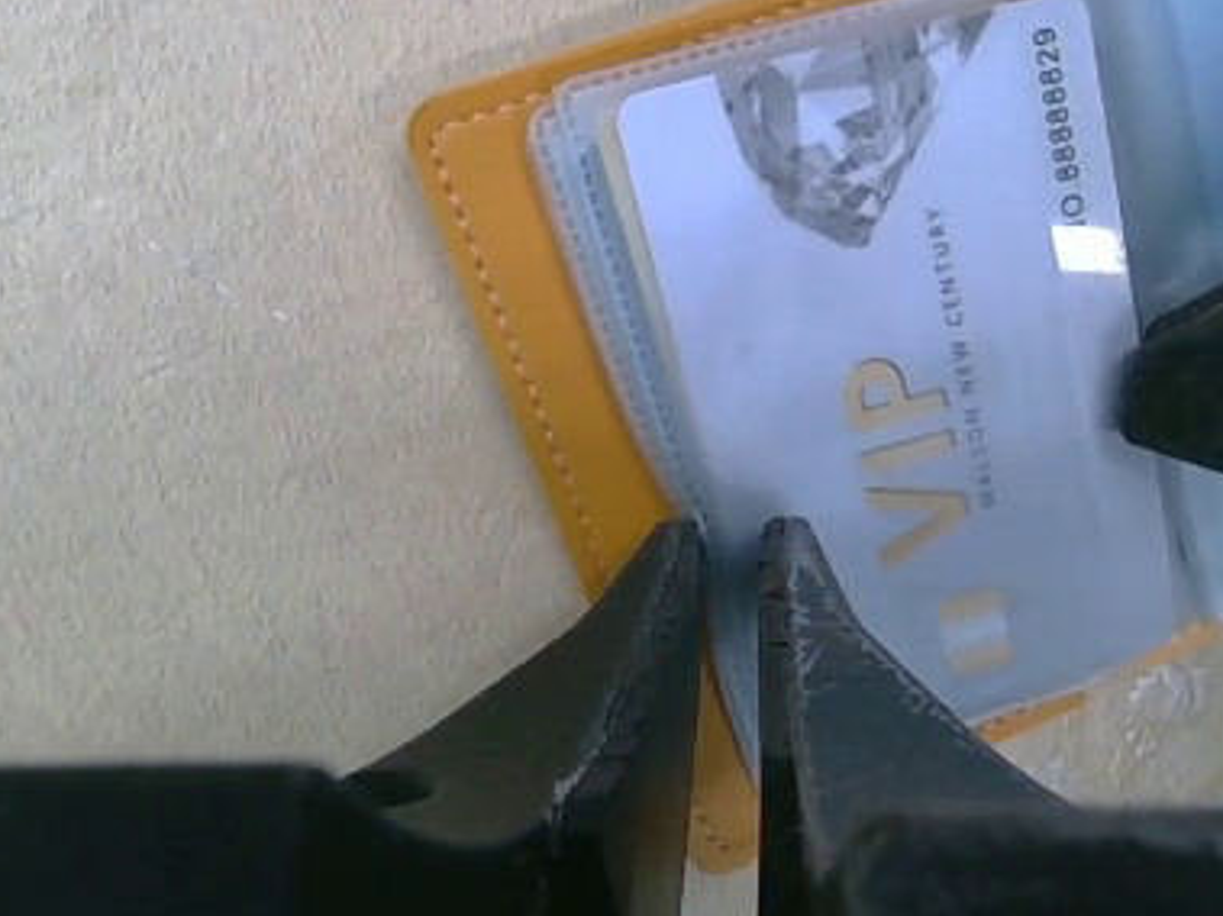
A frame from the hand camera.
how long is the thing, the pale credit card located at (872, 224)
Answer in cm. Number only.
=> 8.7
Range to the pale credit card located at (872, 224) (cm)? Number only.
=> 14.5
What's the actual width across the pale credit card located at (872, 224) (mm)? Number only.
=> 56
